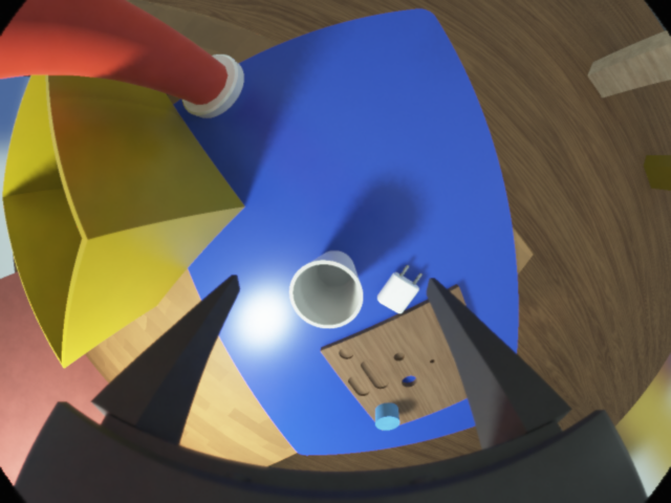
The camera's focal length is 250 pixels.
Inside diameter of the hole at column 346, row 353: 20 mm
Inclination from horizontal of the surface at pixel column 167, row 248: 90 degrees
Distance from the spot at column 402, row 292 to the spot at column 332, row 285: 82 mm
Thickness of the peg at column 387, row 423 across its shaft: 37 mm
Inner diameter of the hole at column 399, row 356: 15 mm
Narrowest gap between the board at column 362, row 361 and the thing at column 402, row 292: 6 mm
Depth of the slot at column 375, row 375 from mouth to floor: 5 mm
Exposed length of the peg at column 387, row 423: 29 mm
